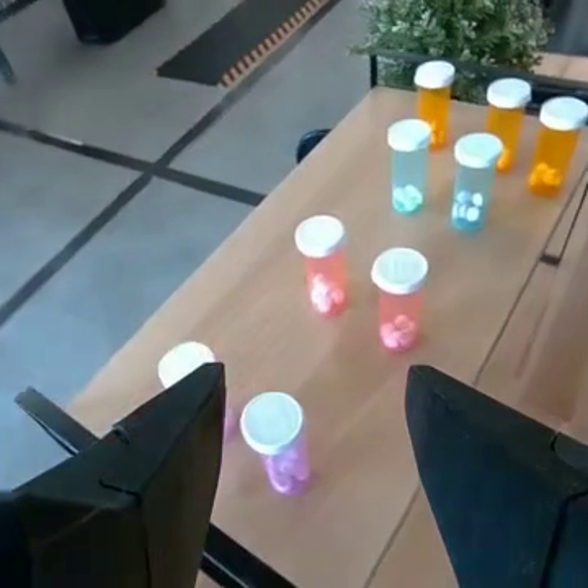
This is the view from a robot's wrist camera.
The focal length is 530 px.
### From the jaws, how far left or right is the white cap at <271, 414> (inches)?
0.5 inches to the left

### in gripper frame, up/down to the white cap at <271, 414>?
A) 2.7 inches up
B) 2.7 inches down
B)

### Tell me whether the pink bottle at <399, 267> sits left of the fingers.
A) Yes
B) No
B)

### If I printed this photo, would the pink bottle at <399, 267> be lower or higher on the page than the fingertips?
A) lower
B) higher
B)

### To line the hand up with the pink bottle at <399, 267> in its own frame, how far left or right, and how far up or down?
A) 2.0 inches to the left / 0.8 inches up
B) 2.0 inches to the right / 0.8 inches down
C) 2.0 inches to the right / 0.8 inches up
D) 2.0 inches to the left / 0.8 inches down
B)

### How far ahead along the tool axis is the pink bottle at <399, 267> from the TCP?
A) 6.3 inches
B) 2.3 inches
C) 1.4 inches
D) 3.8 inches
A)

